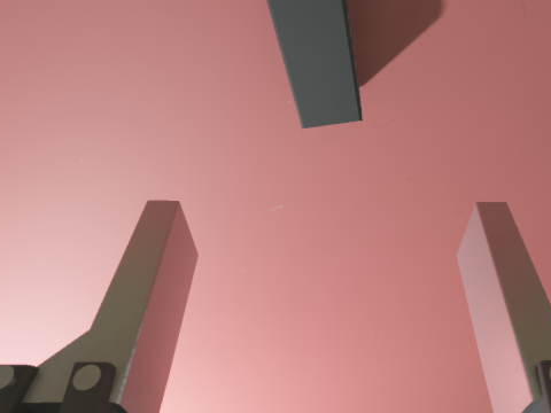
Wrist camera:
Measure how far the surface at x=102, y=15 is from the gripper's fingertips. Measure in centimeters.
Roughly 12.5 centimeters.
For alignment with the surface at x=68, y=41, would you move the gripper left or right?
Left.
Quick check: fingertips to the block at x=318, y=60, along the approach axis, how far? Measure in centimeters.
Roughly 7.0 centimeters.
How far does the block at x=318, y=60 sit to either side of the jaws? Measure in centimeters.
Left by 0.4 centimeters.
